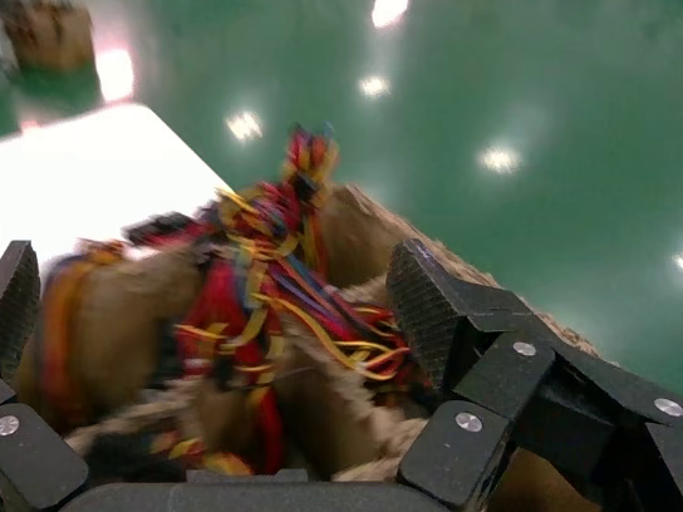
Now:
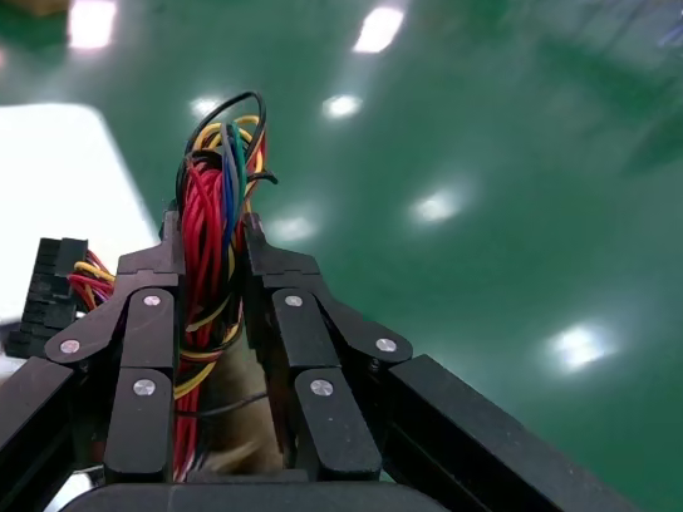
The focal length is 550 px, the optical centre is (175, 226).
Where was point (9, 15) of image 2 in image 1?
[39, 77]
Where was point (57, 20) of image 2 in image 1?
[84, 69]
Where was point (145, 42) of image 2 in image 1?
[169, 66]
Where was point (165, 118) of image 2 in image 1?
[207, 127]
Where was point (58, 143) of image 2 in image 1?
[121, 142]
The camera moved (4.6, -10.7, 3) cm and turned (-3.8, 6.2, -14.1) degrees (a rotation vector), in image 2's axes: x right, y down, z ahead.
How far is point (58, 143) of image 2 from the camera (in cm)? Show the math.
In image 1: (121, 142)
Lens distortion: small
Without the rotation = (121, 142) rotated by (3.8, -6.2, 14.1) degrees = (87, 85)
Shift in y = 85 − 143 = -58 px
Pixels from centre = 85 − 226 = -141 px
Depth = (focal length × move down − pixels from centre × move ahead) / shift = (550 × (-10.7) − (-141) × 3) / (-58) = (-5885 − (-423)) / (-58) = -5462 / (-58) = 94.2 cm
